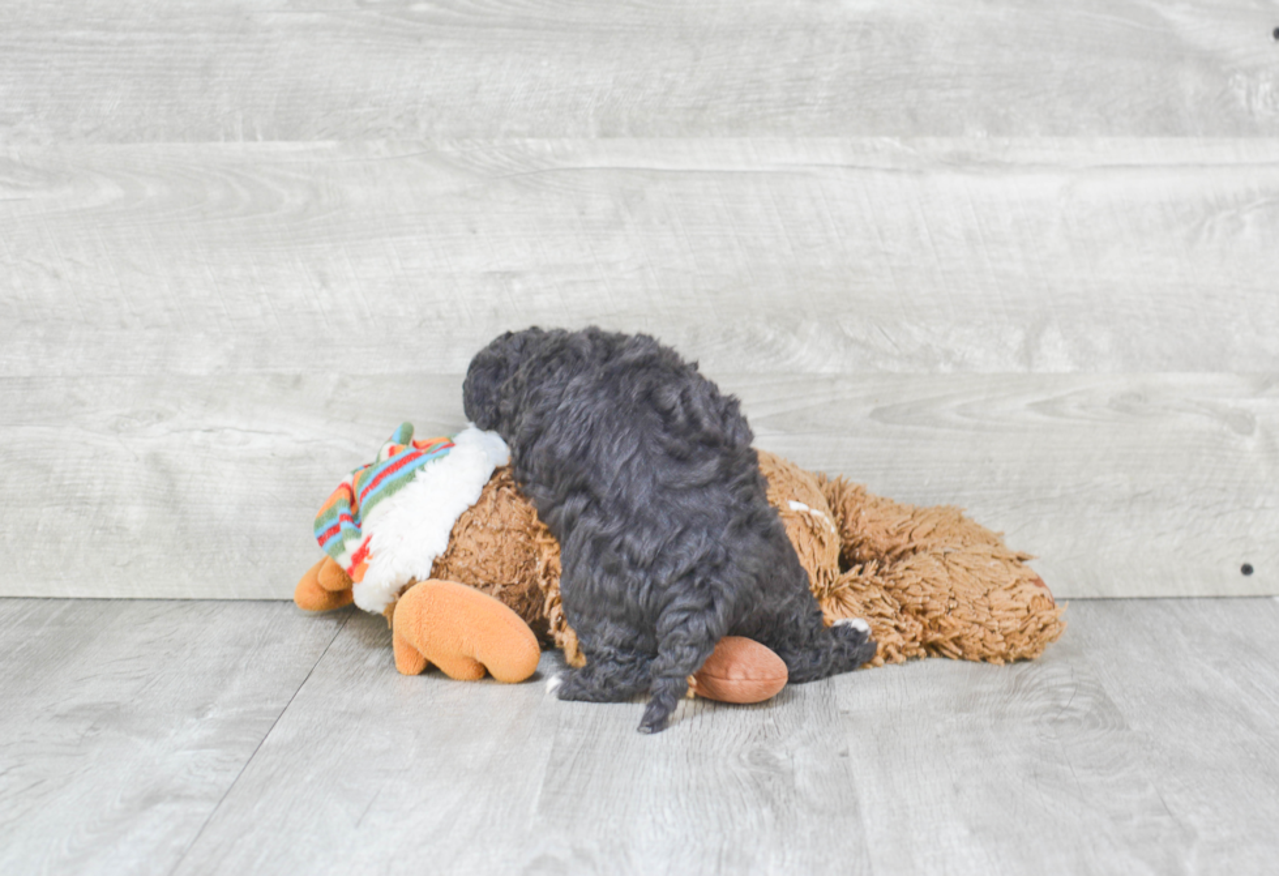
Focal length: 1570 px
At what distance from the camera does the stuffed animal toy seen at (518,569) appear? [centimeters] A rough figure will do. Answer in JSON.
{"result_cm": 97}
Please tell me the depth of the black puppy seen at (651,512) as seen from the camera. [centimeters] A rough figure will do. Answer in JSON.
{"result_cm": 88}
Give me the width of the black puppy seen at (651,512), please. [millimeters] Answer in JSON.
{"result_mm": 132}
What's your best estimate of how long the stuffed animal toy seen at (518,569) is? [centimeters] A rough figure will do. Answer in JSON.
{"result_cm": 46}
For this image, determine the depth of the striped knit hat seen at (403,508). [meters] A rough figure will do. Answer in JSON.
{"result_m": 0.96}
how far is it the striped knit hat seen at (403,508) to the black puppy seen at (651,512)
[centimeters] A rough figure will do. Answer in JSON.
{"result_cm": 17}
